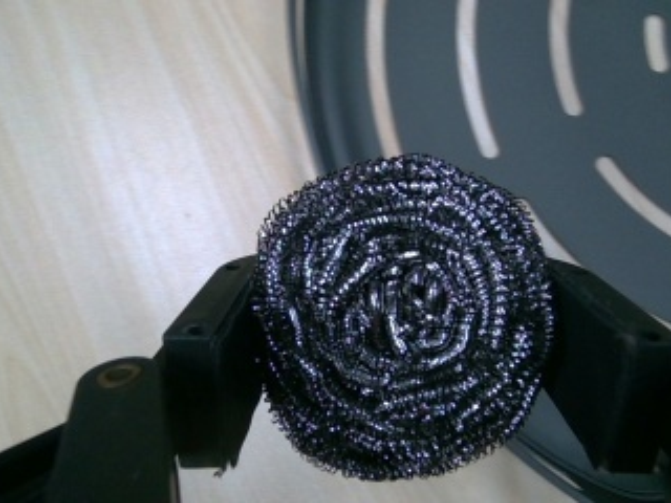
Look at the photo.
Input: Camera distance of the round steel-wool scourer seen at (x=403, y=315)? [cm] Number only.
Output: 7.8
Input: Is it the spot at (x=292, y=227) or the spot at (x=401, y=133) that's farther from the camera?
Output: spot at (x=401, y=133)
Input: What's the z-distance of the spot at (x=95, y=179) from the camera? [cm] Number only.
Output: 21.6
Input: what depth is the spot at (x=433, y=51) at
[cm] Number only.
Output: 20.0
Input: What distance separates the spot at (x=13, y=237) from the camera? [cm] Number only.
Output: 21.9
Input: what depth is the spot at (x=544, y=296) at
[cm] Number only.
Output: 8.0
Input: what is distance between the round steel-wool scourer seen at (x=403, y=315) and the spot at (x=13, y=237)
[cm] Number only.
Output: 21.6
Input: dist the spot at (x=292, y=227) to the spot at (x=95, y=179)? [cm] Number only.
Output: 17.1
